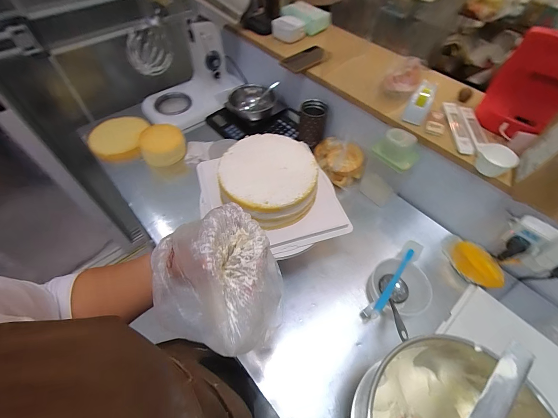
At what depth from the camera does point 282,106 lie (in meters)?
0.93

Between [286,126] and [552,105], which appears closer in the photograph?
[552,105]

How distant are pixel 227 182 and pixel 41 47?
38.23 inches

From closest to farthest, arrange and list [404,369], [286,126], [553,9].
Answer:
[404,369], [286,126], [553,9]

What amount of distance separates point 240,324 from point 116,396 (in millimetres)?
105

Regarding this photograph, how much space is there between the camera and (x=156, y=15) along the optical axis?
34.30 inches

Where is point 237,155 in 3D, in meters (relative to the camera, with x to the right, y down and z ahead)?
(-0.082, -0.105, 0.538)

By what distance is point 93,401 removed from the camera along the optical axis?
0.19 m

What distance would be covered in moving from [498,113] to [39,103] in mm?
1487

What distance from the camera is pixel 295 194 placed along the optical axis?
485mm

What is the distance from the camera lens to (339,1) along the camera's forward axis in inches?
62.73

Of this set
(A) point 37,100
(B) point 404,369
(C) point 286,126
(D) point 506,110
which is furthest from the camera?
(A) point 37,100

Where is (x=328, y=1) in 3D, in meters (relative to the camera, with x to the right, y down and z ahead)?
(0.321, -1.343, 1.759)

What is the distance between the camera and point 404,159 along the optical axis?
65.6 cm

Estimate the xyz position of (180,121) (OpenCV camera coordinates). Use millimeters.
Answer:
(-361, -321, 995)

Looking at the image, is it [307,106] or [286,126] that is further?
[286,126]

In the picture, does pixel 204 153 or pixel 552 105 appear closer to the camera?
pixel 552 105

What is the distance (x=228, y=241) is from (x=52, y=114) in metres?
1.20

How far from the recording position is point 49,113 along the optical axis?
41.71 inches

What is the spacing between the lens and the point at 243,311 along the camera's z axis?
25.4 cm

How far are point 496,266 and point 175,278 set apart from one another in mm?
676

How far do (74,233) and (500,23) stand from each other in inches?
110.44

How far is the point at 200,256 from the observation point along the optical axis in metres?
0.25
